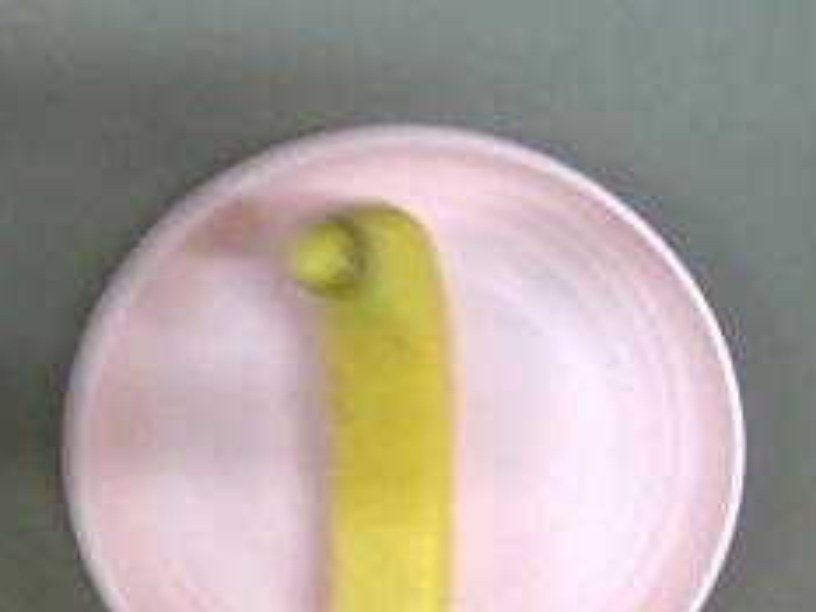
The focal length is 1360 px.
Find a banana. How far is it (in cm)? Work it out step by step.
Position in the image: (386, 515)
Edges: (326, 523), (452, 513)
Span in pixels = sqrt((452 - 326)^2 + (523 - 513)^2) = 126 px
Actual span ≈ 3.5 cm
Depth = focal length * actual span / span in pixels = 1360 * 3.5 / 126 = 37.8 cm
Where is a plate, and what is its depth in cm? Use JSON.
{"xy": [597, 438], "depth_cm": 40.6}
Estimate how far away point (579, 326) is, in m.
0.40
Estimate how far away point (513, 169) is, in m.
0.38
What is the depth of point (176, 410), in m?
0.41
